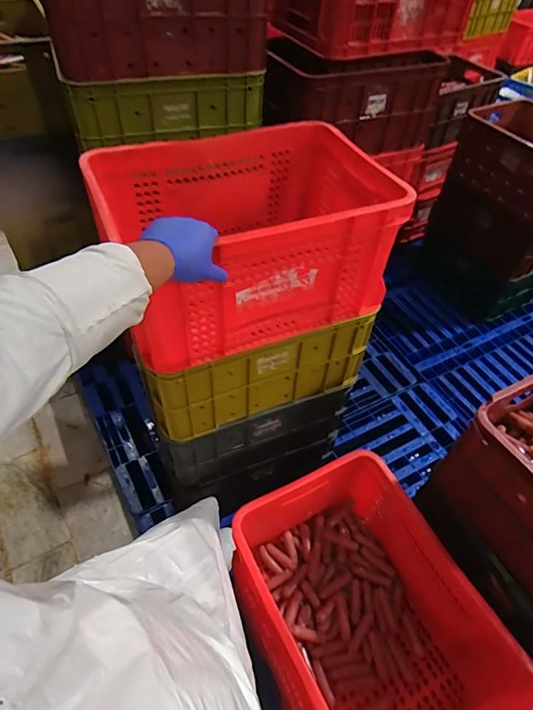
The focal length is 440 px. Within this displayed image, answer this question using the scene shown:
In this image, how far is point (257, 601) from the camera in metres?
0.959

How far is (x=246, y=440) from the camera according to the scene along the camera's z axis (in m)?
1.080

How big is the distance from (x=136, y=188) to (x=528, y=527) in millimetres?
975

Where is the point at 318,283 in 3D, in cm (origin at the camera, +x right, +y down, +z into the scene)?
(9.8, -13.4, 82.7)

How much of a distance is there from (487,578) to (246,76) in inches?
51.52

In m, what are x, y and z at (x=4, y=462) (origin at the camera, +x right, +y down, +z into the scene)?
(-0.943, 0.387, 1.583)

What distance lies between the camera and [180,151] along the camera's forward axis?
86.1 cm

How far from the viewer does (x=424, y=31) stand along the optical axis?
50.89 inches

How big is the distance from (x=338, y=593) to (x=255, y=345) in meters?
0.587

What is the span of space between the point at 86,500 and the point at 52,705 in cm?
141.7

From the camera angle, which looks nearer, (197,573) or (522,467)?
(197,573)

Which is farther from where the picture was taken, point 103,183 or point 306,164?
point 306,164

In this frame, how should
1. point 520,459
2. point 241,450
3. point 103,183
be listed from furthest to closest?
point 241,450 → point 103,183 → point 520,459

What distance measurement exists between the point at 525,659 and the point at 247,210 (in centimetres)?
102.3

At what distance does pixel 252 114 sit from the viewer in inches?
49.05

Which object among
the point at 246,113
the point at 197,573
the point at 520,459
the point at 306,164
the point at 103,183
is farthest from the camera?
the point at 246,113

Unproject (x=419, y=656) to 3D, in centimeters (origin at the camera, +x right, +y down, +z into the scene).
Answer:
(33.2, 65.2, 93.2)

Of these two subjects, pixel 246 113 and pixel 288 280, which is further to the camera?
pixel 246 113

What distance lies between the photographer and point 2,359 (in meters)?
0.321

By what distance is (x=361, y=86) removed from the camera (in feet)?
4.010

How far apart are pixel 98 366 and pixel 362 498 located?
1.085 m

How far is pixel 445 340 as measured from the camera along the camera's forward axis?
6.694 feet

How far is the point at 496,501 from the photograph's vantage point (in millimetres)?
839
